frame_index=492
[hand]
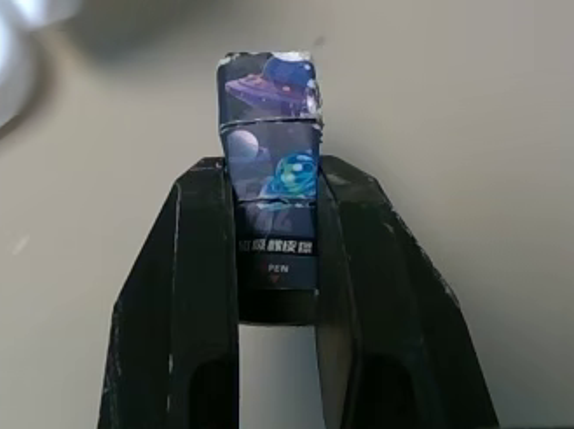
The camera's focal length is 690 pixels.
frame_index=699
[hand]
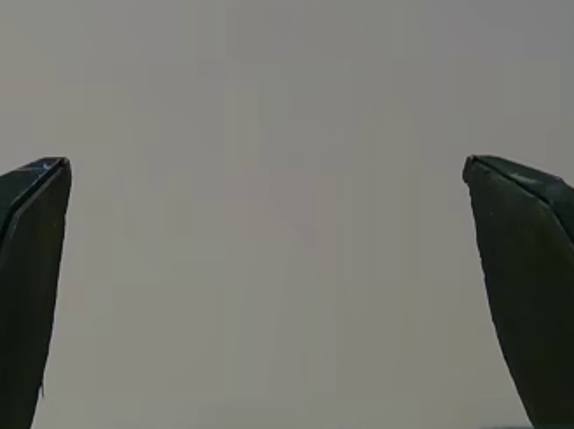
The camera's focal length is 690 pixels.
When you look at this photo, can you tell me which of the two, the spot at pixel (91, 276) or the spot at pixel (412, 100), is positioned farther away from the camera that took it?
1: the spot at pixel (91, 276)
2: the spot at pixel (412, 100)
2

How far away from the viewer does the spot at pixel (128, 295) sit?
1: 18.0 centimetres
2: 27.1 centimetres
2

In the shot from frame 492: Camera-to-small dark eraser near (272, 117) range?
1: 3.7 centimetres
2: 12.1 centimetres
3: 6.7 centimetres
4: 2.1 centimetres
2

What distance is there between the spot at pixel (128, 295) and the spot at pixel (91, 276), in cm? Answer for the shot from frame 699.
1.8 centimetres

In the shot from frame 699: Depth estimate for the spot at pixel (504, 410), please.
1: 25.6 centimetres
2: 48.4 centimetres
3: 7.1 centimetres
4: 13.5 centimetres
1

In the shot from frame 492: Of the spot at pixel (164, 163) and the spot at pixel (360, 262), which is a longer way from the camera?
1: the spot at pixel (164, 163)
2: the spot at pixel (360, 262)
1

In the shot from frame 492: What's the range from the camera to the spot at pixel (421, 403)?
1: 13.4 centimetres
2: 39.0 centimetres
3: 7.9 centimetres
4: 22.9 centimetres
3

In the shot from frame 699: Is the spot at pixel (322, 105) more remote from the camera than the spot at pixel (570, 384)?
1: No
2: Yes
2

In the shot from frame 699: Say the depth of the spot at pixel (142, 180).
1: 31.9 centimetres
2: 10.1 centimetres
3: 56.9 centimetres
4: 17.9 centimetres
1

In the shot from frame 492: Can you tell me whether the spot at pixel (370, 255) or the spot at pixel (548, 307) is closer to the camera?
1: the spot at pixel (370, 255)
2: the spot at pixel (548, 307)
1

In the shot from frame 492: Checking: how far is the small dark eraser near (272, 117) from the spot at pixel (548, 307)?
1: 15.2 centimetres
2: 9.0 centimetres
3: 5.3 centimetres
2

